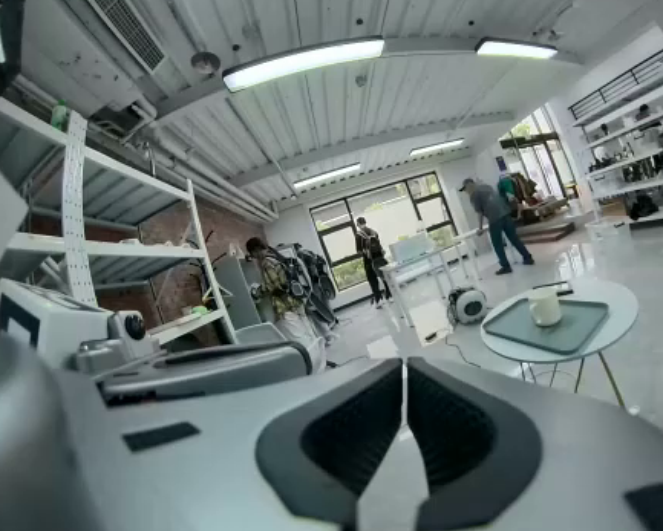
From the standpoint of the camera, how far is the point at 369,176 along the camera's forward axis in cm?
451.2

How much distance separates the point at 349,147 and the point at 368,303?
2.985 metres

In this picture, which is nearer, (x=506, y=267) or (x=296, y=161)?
(x=506, y=267)

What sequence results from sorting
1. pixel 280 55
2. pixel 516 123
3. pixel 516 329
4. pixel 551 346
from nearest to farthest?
pixel 551 346
pixel 516 329
pixel 280 55
pixel 516 123

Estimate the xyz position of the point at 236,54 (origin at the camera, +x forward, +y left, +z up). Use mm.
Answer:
(1505, 899, 1661)

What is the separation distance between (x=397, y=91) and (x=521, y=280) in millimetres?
2976

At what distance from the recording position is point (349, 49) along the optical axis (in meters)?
1.325

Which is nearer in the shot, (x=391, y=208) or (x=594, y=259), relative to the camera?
(x=594, y=259)

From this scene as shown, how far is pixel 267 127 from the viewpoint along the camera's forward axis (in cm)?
267.3

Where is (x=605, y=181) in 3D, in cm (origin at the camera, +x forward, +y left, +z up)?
(163.8, -371.4, 115.4)

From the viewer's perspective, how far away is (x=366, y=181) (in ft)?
14.875

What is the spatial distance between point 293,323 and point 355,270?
2458 millimetres

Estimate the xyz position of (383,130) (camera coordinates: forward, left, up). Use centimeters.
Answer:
(342.4, -76.8, 224.6)

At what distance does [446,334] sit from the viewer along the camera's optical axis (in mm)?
2076

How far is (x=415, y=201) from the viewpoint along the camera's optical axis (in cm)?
435.5

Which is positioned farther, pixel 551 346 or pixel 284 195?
pixel 284 195

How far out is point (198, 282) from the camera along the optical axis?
7.228 ft

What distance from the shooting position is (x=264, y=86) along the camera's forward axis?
6.494 feet

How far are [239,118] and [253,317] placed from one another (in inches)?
83.81

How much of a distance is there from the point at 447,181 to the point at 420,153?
82.1 centimetres

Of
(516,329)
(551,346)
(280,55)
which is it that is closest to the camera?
(551,346)

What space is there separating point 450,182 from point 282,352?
5.010 meters

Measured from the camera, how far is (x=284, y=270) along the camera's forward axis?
2.587 meters
